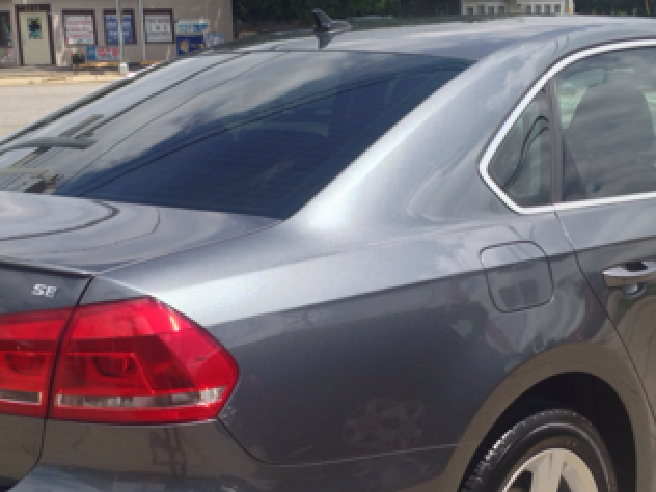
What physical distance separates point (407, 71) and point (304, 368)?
1.09 meters

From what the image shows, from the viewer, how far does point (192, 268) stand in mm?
2313

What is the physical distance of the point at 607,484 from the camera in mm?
3042

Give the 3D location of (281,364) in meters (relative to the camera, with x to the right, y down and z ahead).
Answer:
(-0.09, 0.23, 2.29)

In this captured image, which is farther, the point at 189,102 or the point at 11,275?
the point at 189,102

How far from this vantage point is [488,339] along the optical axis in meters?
2.62

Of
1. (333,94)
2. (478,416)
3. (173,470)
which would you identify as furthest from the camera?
(333,94)

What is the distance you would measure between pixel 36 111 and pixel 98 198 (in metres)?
20.8

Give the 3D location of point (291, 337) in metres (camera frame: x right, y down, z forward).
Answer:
(-0.07, 0.18, 2.32)

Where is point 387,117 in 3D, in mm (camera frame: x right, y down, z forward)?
(145, -314, 2884)

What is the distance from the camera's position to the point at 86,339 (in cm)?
222

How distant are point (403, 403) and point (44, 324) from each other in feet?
2.47

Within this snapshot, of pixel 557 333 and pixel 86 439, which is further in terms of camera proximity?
pixel 557 333

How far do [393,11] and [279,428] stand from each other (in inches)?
2009

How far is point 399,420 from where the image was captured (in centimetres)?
245

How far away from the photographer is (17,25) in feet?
173

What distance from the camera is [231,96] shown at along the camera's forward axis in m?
3.27

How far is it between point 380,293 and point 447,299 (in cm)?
18

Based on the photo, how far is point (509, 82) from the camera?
3.05 m

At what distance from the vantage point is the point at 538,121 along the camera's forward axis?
3089mm

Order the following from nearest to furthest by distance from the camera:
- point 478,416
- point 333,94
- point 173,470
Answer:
point 173,470 < point 478,416 < point 333,94

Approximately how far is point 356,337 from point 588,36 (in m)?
1.45

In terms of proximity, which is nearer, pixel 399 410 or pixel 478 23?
pixel 399 410
